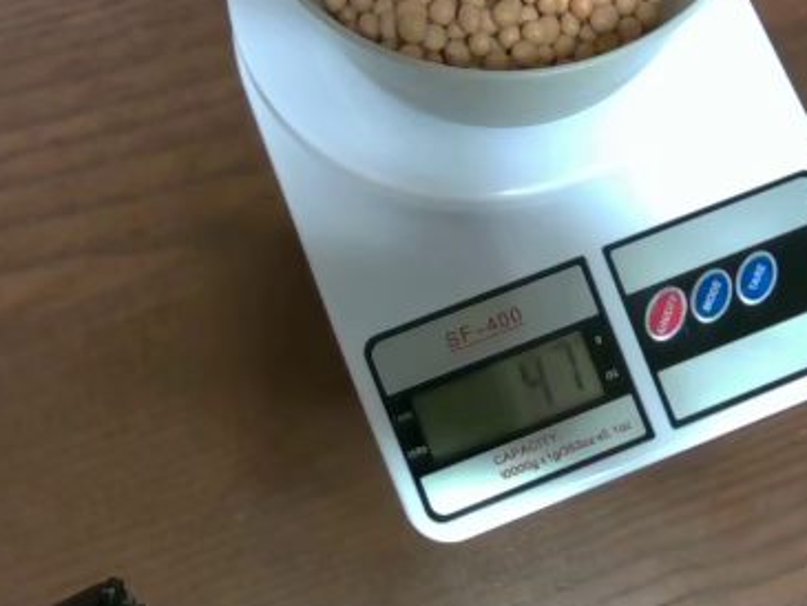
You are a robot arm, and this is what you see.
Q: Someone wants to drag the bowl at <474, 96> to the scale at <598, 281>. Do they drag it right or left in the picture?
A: right
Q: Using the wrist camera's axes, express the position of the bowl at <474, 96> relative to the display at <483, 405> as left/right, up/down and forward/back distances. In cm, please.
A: left: 0.2 centimetres, up: 7.4 centimetres and back: 3.3 centimetres
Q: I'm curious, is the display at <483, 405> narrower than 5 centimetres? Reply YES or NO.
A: YES
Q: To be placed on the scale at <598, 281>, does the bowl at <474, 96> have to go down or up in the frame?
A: down
